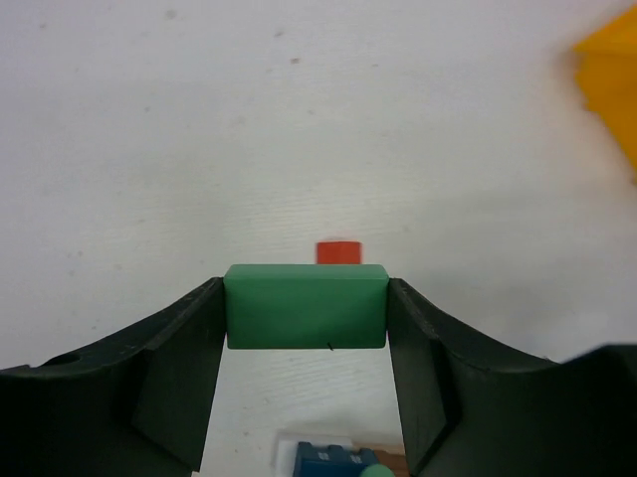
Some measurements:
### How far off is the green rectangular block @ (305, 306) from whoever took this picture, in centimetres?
14.3 centimetres

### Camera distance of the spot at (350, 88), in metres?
0.335 metres

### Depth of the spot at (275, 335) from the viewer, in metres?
0.145 metres

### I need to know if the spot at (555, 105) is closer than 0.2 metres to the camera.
no

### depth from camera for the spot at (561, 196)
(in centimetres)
37.0 centimetres

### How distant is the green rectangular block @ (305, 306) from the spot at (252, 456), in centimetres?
23.1 centimetres

